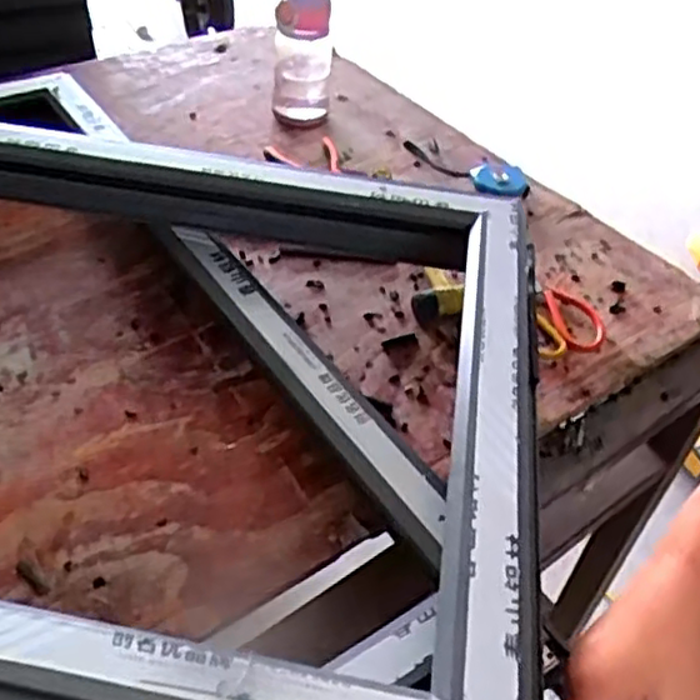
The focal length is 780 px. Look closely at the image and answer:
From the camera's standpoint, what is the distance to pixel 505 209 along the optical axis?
676mm

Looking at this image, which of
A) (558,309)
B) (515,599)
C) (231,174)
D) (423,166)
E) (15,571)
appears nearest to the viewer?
(515,599)

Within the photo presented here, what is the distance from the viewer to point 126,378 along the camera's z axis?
0.717 metres

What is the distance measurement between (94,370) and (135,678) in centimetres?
39.5

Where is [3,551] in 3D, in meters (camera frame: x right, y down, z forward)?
(-0.259, 0.151, 0.578)

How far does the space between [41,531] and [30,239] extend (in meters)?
0.391

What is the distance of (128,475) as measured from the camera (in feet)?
2.096

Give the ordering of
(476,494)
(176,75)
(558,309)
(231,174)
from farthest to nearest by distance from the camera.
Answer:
1. (176,75)
2. (558,309)
3. (231,174)
4. (476,494)

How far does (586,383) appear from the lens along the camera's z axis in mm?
761

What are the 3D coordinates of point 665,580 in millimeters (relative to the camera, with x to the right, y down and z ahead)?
(161, 117, 406)

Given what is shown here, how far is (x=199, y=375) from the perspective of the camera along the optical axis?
726 mm

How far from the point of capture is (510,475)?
0.469m

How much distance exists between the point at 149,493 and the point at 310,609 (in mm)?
158

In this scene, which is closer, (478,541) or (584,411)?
(478,541)

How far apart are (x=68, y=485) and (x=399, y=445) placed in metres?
0.271

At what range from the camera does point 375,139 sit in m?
1.083

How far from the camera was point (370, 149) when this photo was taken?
1.059m

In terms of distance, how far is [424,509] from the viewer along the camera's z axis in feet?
1.802

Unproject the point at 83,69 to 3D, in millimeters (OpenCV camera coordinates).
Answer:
(-389, -409, 1103)

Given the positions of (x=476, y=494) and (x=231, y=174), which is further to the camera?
(x=231, y=174)

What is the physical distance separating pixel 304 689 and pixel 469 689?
7.9cm

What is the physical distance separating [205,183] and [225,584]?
34.8 centimetres

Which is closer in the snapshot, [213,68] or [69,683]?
[69,683]
